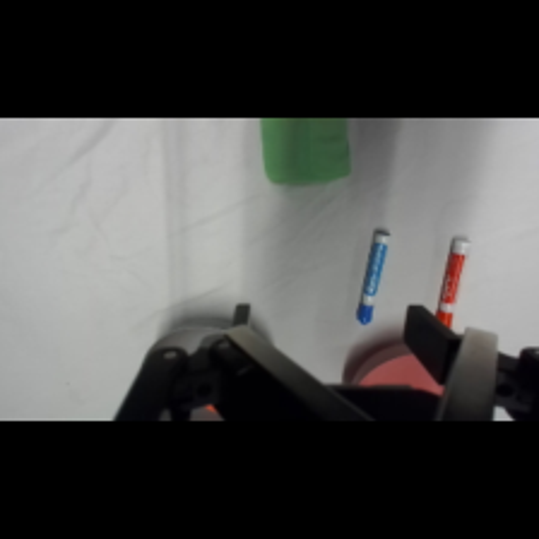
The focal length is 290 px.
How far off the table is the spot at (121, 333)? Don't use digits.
Zero inches.
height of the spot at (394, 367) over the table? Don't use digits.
One inch.
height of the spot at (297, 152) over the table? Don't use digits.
One inch.
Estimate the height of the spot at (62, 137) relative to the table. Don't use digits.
Zero inches.
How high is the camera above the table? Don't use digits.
Fifteen inches.
